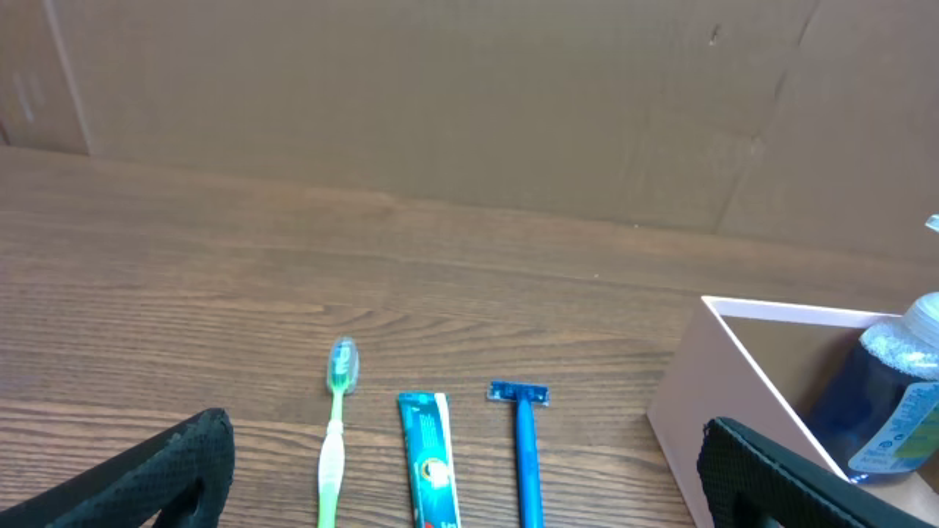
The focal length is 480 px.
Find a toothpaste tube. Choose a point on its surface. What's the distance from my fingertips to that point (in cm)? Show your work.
Where the fingertips would meet: pixel (466, 434), depth ≈ 9.5 cm
Toothpaste tube: pixel (426, 412), depth ≈ 29.9 cm
Ahead = object depth − fingertip depth = 29.9 − 9.5 = 20.4 cm
Right of the fingertips ≈ -2.7 cm
Down from the fingertips ≈ 5.9 cm
Distance = √(ahead² + right² + down²) = √(20.4² + (-2.7)² + 5.9²) = 21.4 cm
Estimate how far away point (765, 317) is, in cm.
29.3
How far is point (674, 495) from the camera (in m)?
0.28
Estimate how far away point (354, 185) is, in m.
0.60
